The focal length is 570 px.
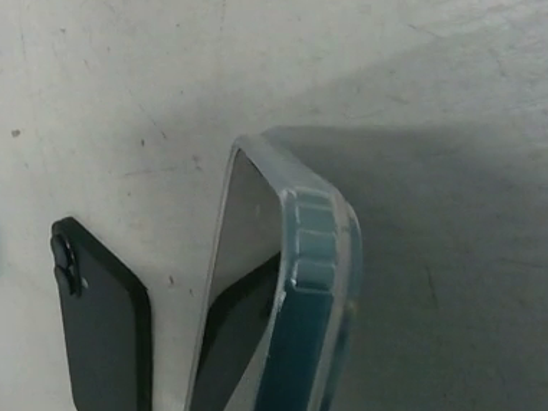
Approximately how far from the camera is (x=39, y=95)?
244mm

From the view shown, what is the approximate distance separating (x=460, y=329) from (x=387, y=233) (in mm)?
26

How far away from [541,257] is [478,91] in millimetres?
33

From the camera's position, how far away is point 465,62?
0.098 meters

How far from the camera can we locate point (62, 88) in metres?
0.222

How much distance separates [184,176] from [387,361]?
8.4 cm

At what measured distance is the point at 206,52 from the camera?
5.74 inches

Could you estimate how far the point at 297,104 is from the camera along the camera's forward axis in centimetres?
13.2

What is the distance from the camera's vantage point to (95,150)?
22.7cm

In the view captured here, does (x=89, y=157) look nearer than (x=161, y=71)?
No

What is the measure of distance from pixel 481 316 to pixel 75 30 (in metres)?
0.156

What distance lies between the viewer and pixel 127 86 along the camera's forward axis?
18.4 cm

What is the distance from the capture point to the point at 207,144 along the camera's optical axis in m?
0.166

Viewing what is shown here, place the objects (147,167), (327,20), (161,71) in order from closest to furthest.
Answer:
(327,20) < (161,71) < (147,167)

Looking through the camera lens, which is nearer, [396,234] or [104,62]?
[396,234]

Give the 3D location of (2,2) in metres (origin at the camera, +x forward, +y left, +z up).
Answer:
(0.225, 0.114, 0.085)

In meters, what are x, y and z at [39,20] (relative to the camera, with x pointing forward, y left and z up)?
(0.208, 0.090, 0.071)

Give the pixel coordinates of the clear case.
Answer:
(302,324)
